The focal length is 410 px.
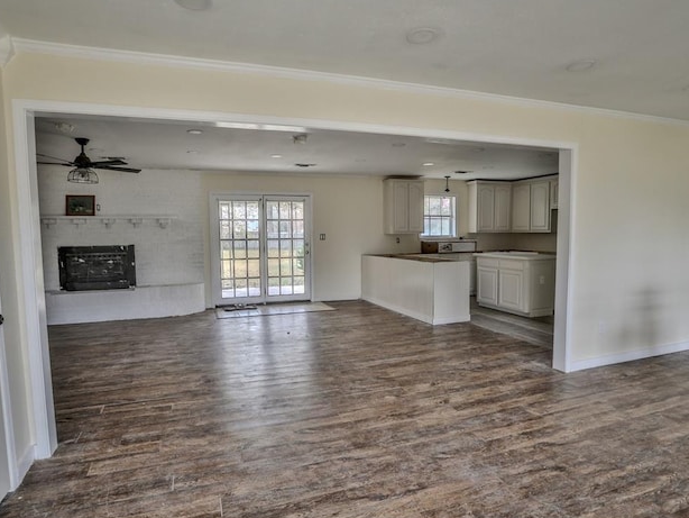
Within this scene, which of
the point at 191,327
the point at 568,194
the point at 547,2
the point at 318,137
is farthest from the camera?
the point at 191,327

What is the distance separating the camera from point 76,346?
4857 millimetres

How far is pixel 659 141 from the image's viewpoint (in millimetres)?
4124

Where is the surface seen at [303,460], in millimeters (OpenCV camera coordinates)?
(-241, 1187, 2421)

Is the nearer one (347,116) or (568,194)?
(347,116)

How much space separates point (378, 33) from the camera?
90.5 inches

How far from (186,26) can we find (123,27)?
34 centimetres

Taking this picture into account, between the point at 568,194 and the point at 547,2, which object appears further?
the point at 568,194

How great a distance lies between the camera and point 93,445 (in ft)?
8.57

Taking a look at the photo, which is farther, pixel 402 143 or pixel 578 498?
pixel 402 143

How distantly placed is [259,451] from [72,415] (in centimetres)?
156

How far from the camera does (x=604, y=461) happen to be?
93.2 inches

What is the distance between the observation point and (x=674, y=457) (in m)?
2.40

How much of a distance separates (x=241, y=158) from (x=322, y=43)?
144 inches

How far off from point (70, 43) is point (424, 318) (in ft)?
16.4

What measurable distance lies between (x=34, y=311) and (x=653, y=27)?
3867 millimetres

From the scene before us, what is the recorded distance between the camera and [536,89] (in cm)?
324

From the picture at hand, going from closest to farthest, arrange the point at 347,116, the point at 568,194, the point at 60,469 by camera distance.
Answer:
1. the point at 60,469
2. the point at 347,116
3. the point at 568,194

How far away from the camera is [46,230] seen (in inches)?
244

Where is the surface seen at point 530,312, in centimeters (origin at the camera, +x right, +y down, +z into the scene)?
(277, 80, 609)

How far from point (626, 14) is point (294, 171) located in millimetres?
5556

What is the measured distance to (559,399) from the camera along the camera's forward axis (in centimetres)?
323

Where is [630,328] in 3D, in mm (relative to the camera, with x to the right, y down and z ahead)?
(2909, 709, 4151)
